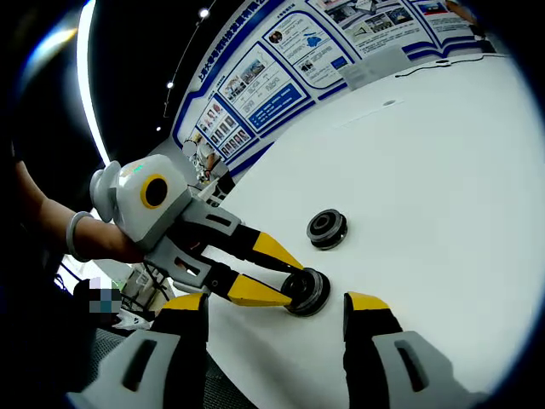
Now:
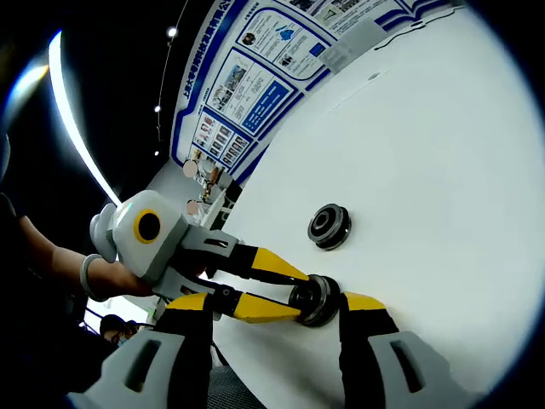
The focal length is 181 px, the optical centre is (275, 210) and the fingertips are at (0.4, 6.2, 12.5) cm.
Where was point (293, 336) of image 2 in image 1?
[278, 323]
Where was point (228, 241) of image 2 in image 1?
[231, 220]
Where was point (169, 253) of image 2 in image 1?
[168, 222]
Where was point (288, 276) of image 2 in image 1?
[285, 263]
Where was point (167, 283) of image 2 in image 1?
[161, 252]
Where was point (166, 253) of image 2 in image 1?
[166, 222]
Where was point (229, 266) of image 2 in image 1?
[228, 245]
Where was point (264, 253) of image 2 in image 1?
[265, 238]
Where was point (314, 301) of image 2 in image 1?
[306, 292]
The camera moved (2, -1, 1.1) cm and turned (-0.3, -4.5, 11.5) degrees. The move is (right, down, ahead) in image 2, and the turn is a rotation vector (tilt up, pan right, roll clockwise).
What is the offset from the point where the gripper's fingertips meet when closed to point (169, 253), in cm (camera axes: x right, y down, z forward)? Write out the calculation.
Same point in image 1: (168, 222)
Lens distortion: too large to triangulate
Estimated depth ~ 14.4 cm
Right of the camera ~ -10.0 cm
Down from the camera ~ 4.0 cm
From the fingertips = (right, down, depth) - fingertips = (-10.0, 4.0, 14.4) - (0.4, 6.2, 12.5) = (-10.4, -2.2, 1.9) cm
Between the fingers? no
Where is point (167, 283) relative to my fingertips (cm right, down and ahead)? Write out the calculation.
Same point in image 1: (161, 252)
Lens distortion: too large to triangulate
Estimated depth ~ 13.2 cm
Right of the camera ~ -9.8 cm
Down from the camera ~ 6.6 cm
From the fingertips = (right, down, depth) - fingertips = (-9.8, 6.6, 13.2) - (0.4, 6.2, 12.5) = (-10.2, 0.4, 0.7) cm
Between the fingers? no
